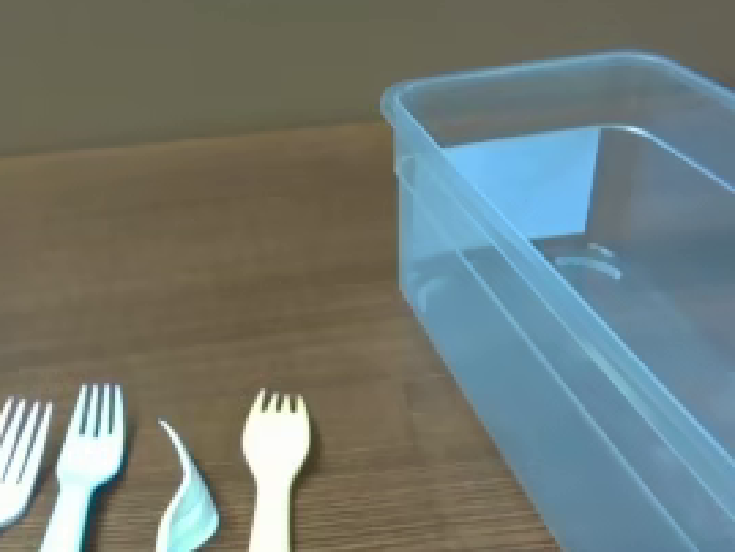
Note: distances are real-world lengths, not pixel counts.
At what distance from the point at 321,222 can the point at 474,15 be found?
0.195 metres

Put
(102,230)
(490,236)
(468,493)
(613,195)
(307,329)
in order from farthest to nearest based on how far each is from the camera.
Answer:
(102,230) → (613,195) → (307,329) → (468,493) → (490,236)

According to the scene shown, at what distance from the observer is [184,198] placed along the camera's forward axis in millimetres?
533

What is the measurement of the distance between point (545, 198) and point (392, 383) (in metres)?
0.133

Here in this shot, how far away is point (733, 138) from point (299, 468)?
22.1 centimetres

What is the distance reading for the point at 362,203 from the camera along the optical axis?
52.8 centimetres

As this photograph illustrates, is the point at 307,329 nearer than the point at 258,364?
No

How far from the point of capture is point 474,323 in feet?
1.166

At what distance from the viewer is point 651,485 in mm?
246

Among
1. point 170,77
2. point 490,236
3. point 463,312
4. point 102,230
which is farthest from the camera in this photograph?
point 170,77

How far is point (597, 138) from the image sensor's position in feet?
1.472

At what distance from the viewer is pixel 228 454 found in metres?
0.346

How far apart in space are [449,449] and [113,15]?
36.2 centimetres

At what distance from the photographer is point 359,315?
432 millimetres

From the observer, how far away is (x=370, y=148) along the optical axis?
0.590m

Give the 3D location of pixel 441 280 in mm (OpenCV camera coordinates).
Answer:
(29, 2, 381)

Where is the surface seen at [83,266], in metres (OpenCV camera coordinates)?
(-0.153, -0.006, 0.464)

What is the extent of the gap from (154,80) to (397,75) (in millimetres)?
163

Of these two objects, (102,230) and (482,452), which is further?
(102,230)

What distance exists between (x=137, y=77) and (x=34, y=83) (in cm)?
6.9

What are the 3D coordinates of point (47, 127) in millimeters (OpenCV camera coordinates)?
(-217, -102, 584)

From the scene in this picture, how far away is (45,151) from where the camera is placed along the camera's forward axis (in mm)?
591

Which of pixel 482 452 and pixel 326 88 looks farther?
pixel 326 88
